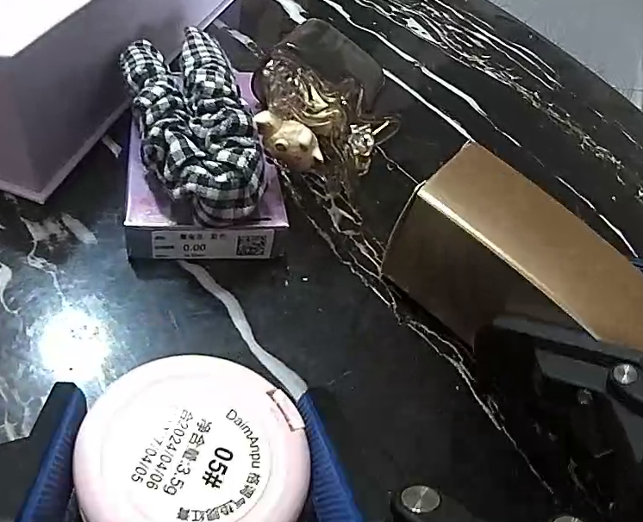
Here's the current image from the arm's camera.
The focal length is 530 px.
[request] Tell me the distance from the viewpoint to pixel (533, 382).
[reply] around 0.142 meters
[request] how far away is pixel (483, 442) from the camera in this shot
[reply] around 0.148 meters
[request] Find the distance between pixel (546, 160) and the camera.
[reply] around 0.254 meters
